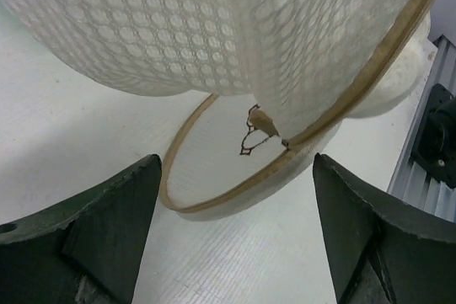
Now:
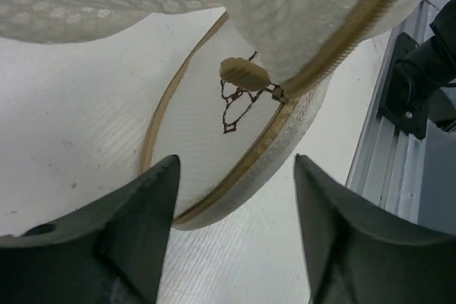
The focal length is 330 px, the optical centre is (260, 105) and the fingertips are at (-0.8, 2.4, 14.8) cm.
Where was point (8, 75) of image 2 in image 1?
[96, 93]
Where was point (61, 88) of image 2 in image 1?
[137, 107]
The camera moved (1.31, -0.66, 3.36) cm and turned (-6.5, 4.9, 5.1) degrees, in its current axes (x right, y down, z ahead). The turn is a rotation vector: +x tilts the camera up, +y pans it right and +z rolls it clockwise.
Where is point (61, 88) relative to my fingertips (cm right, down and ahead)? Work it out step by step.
In image 1: (137, 107)
Lens distortion: small
Corrected for the turn = (137, 107) rotated by (6.5, -4.9, -5.1) degrees = (102, 82)
Shift in x = 102 − 61 = 41 px
Pixels from centre = 102 − 260 = -158 px
Depth = (focal length × move right − pixels from centre × move ahead) ÷ shift = (330 × 1.31 − (-158) × 3.36) ÷ 41 = (432.3 − (-530.88)) ÷ 41 = 963.18 ÷ 41 = 23.5 cm
Right of the camera ≈ -14.3 cm
Down from the camera ≈ -1.3 cm
Offset = (right, down, depth) − fingertips = (-14.3, -1.3, 23.5) − (-0.8, 2.4, 14.8) = (-13.5, -3.7, 8.7) cm
Is that point where the fingertips would close? no
